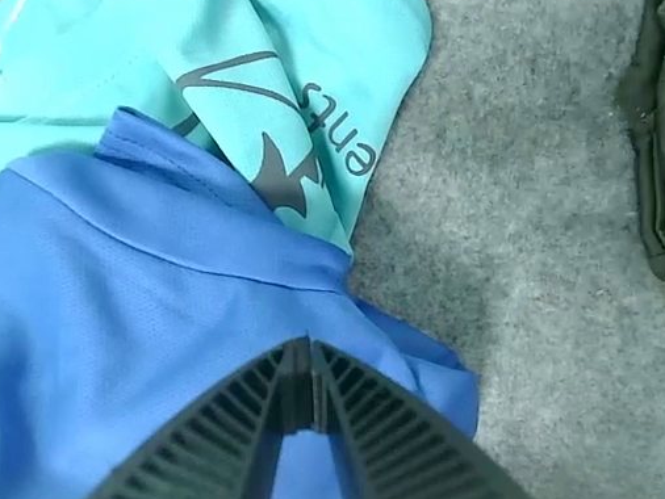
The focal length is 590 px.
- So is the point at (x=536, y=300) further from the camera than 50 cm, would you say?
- no
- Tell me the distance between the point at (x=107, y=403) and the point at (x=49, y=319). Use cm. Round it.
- About 3 cm, straight-line.
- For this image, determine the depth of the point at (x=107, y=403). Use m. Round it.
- Approximately 0.17 m.
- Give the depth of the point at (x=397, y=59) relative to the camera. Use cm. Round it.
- About 22 cm.
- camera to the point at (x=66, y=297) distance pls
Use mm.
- Somewhere near 182 mm.
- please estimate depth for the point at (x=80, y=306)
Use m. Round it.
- 0.18 m from the camera.
